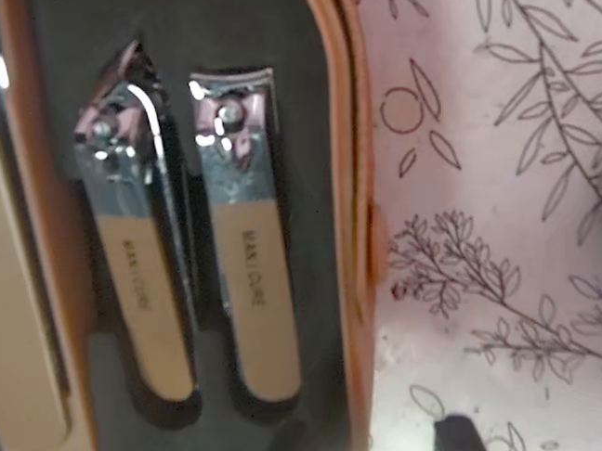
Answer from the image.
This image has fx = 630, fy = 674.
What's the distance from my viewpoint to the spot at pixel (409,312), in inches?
4.6 inches.
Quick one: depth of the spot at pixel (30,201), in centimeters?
9.9 centimeters.
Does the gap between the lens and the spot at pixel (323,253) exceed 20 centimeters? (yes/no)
No.
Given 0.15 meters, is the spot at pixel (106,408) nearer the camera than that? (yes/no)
Yes.
